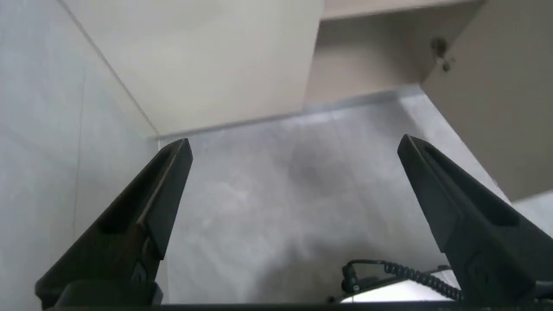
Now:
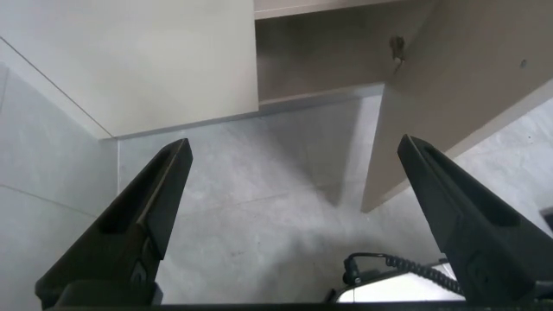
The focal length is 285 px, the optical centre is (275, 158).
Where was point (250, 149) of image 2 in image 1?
[290, 149]
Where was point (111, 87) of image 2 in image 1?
[171, 84]
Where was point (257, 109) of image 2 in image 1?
[300, 108]
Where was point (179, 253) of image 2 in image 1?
[225, 251]
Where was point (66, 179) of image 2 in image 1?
[125, 175]
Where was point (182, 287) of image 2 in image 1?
[231, 285]
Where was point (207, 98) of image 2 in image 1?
[258, 96]
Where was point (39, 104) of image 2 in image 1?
[104, 100]
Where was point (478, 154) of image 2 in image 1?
hidden
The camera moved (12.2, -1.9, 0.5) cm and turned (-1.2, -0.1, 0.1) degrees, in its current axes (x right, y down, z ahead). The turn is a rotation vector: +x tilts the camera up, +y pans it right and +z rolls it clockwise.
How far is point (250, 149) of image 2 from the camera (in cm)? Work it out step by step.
In image 1: (290, 149)
Lens distortion: small
Corrected for the turn = (290, 149) rotated by (1.2, 0.1, -0.1) degrees = (290, 143)
Shift in x = 290 - 250 = 40 px
Pixels from centre = 290 - 275 = 15 px
Depth = (focal length * move right - pixels from centre * move ahead) / shift = (285 * 12.2 - 15 * 0.5) / 40 = (3477 - 7.5) / 40 = 3469.5 / 40 = 86.7 cm
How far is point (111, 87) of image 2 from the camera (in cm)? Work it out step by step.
In image 1: (171, 84)
Lens distortion: small
Corrected for the turn = (171, 84) rotated by (1.2, 0.1, -0.1) degrees = (171, 78)
Shift in x = 171 - 111 = 60 px
Pixels from centre = 171 - 275 = -104 px
Depth = (focal length * move right - pixels from centre * move ahead) / shift = (285 * 12.2 - (-104) * 0.5) / 60 = (3477 - (-52)) / 60 = 3529 / 60 = 58.8 cm
